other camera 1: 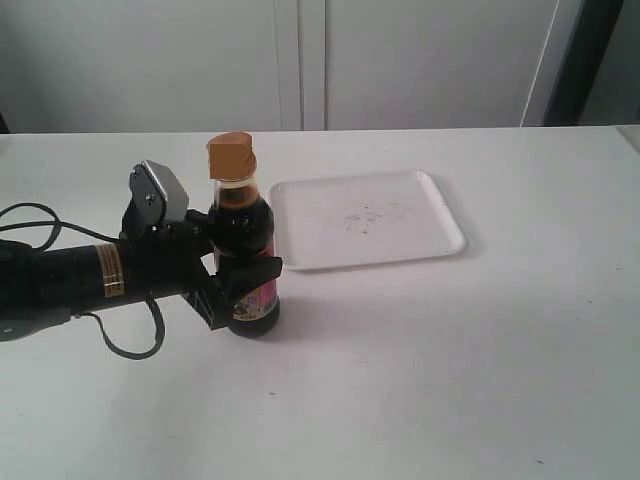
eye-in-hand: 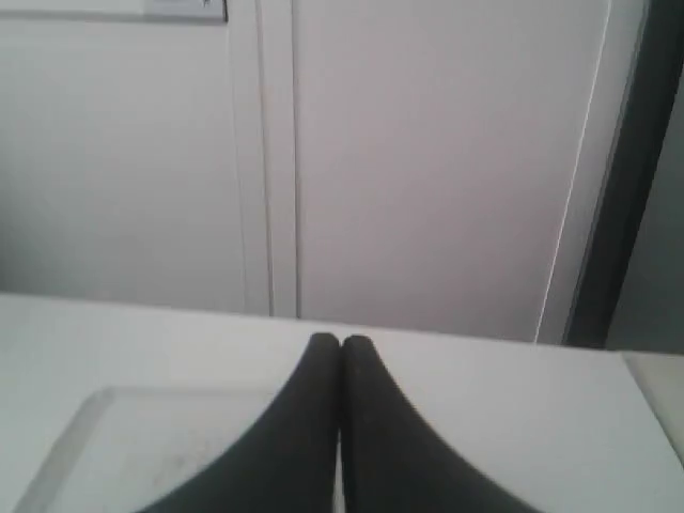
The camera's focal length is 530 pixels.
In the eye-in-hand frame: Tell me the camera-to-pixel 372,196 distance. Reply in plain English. Pixel 372,196 lies at roughly 43.8 inches from the camera.
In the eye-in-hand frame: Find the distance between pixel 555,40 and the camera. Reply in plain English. Measured from the camera, pixel 555,40 is 37.0 inches away.
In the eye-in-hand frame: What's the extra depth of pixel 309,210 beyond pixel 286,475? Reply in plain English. Along the optical axis, pixel 309,210 is offset behind pixel 286,475 by 42.6 inches.
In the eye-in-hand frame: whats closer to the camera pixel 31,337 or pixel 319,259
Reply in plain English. Pixel 31,337 and pixel 319,259 differ in depth, and the closer of them is pixel 31,337.
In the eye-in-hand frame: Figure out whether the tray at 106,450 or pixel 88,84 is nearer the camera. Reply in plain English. Of pixel 88,84 and the tray at 106,450, the one in front from the camera's view is the tray at 106,450.
